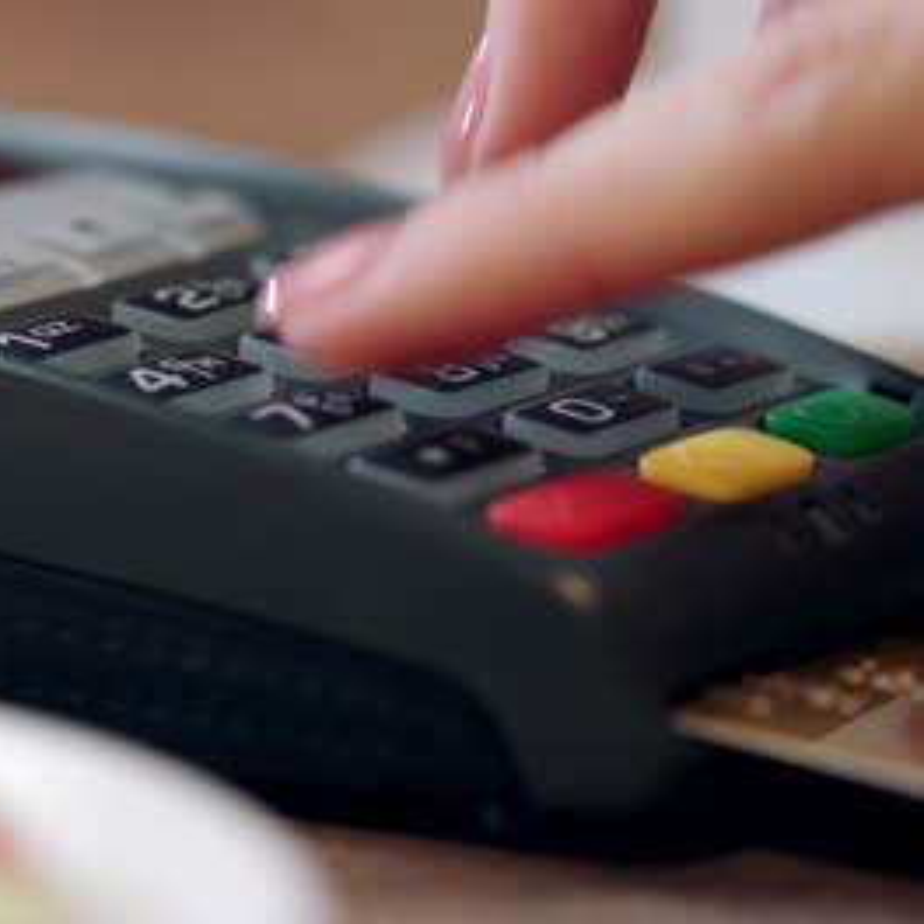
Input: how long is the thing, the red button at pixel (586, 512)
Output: 1.5 cm
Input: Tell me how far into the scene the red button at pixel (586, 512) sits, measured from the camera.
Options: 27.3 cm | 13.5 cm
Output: 27.3 cm
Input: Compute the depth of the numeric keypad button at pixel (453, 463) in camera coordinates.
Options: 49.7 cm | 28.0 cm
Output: 28.0 cm
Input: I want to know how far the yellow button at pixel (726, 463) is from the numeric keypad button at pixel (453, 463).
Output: 2.4 cm
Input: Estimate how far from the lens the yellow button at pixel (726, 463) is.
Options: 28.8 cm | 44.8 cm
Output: 28.8 cm
